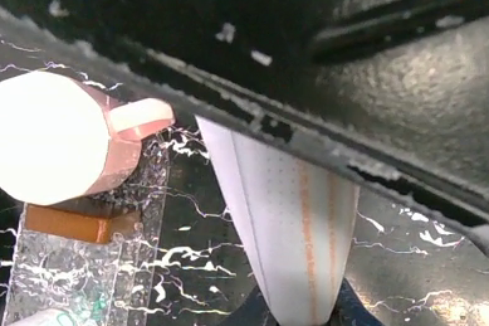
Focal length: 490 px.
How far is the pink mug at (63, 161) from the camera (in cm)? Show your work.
True span: about 7.7 cm
Endpoints: (53, 203), (83, 85)
Span in pixels = sqrt((83 - 53)^2 + (203 - 85)^2) = 122 px
Distance = focal length * true span / span in pixels = 490 * 7.7 / 122 = 30.9 cm
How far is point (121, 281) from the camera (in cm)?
42.6
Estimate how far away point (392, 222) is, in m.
0.434
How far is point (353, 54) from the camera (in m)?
0.050
